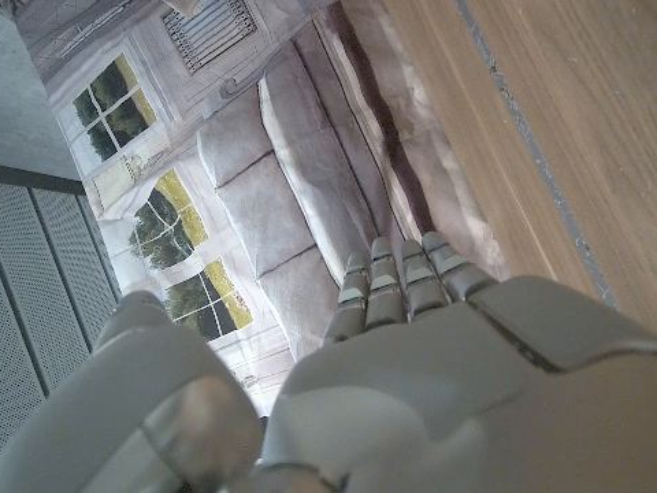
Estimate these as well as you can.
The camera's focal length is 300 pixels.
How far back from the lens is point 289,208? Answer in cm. ~60.2 cm
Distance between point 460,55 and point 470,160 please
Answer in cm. ~16.6 cm
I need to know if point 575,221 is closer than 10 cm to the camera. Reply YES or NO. NO
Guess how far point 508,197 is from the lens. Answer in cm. ~41.8 cm
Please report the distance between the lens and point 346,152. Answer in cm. ~58.9 cm
